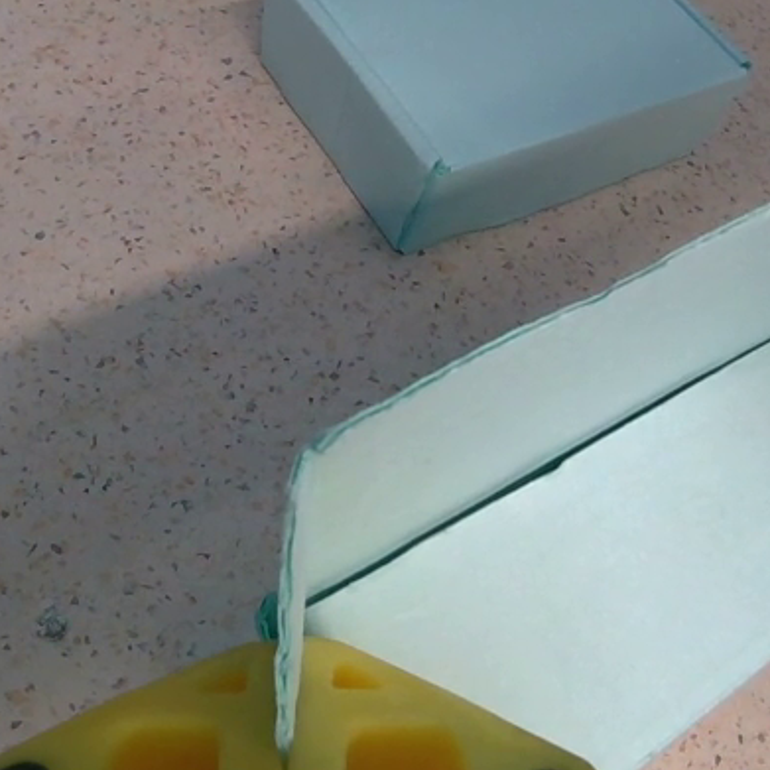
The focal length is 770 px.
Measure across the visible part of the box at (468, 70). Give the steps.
True size ~ 15.7 cm
Endpoints: (306, 123), (684, 0)
Size in the image = sqrt((684 - 306)**2 + (123 - 0)**2) = 398 px
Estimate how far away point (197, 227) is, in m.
0.259
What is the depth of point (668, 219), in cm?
29.8
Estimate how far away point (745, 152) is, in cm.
32.5
